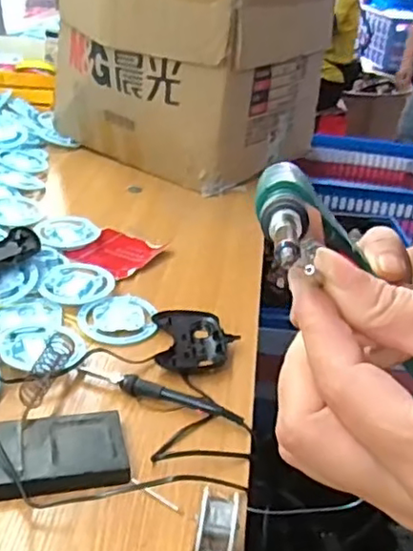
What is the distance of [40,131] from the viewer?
1394mm

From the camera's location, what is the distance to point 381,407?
7.00 inches

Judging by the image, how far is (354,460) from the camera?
0.609 feet

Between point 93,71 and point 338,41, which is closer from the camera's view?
point 93,71

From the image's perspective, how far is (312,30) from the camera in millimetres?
1294

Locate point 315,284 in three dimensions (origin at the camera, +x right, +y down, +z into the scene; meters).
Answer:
(0.035, 0.003, 0.205)

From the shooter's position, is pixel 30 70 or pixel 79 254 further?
pixel 30 70

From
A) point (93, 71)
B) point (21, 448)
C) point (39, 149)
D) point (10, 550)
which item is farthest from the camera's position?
point (39, 149)

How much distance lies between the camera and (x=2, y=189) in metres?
1.121

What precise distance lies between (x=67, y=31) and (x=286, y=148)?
1.693 ft

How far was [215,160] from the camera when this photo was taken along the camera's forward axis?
120.9 centimetres

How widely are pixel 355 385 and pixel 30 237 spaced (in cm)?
79.5

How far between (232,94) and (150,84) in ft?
0.503

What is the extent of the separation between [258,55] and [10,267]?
60.1cm

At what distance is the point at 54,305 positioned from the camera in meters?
0.834

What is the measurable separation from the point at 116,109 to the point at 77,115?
5.35 inches

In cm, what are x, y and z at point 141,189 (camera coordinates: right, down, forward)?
(-13.1, -17.1, 123.7)

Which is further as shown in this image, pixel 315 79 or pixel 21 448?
pixel 315 79

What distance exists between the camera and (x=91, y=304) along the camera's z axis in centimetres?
84.6

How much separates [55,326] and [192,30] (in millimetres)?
603

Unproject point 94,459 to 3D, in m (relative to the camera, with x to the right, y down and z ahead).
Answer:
(-0.109, 0.178, 0.596)

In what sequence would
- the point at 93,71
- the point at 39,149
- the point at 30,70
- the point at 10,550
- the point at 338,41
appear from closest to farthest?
1. the point at 10,550
2. the point at 93,71
3. the point at 39,149
4. the point at 30,70
5. the point at 338,41

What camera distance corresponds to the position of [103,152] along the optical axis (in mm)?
1343
